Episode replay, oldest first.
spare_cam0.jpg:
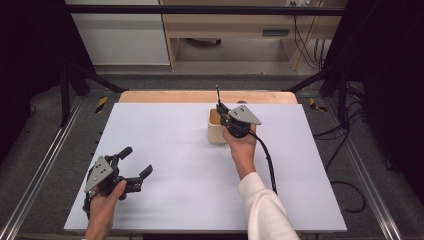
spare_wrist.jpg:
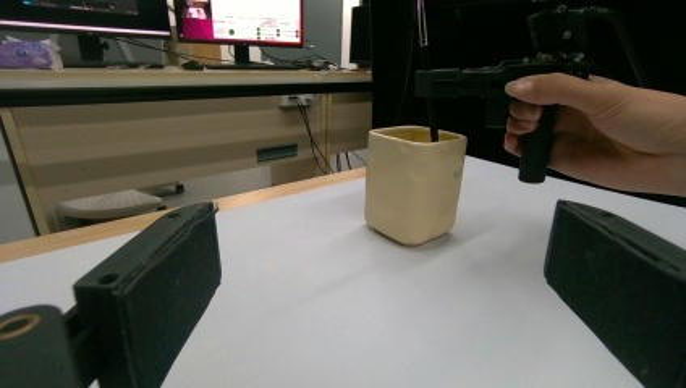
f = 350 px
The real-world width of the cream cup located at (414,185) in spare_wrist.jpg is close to 9.7 centimetres.
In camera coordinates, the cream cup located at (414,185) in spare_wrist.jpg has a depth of 33.3 centimetres.
